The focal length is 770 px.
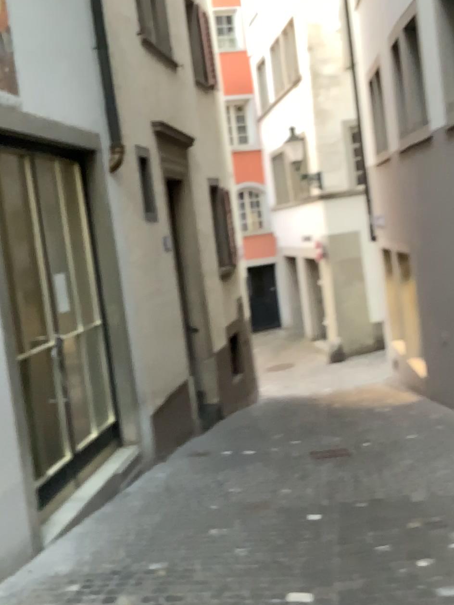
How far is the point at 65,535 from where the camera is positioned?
4778 mm

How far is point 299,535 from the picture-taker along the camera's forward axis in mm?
4319

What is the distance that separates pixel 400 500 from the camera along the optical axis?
4.79 metres

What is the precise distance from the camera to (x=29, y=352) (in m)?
4.71

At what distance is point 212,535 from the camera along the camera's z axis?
4462mm

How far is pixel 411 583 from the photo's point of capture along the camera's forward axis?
3450 mm

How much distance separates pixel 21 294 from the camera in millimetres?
4772
